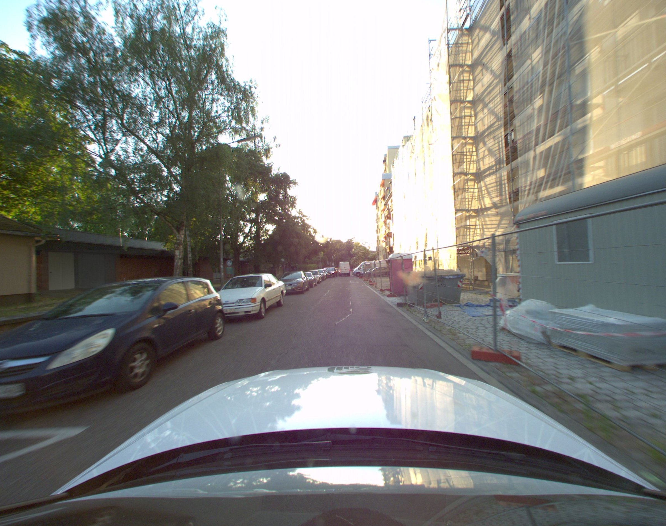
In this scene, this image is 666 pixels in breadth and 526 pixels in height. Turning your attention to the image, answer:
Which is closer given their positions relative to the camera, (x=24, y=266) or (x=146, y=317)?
(x=146, y=317)

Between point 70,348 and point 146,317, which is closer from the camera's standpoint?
point 70,348

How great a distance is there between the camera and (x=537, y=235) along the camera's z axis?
5840 mm

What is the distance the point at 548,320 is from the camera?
15.2 feet

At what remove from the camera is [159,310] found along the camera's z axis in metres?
4.32

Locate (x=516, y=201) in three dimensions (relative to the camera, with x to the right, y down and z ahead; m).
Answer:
(9.32, -3.06, 13.25)

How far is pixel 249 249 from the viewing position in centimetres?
3083

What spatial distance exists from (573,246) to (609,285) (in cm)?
90

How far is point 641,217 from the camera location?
379cm

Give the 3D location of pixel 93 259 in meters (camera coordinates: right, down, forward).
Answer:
(-20.04, -0.26, 23.67)

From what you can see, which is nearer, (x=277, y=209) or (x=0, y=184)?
(x=0, y=184)

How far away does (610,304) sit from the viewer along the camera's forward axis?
432 centimetres

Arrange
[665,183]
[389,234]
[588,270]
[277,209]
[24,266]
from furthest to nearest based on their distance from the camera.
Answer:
[389,234], [277,209], [24,266], [588,270], [665,183]

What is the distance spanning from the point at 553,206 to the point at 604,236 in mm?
1293

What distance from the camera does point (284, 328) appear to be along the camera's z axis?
6923mm

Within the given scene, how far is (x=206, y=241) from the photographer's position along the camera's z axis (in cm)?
2542

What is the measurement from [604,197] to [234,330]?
8055mm

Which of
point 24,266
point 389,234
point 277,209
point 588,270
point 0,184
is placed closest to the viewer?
point 588,270

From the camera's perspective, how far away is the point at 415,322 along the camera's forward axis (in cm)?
743

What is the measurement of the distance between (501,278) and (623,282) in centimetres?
528

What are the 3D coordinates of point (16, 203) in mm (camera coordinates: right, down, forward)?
(-19869, -3704, 18006)

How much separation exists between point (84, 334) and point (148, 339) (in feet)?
2.62

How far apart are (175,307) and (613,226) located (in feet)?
23.7
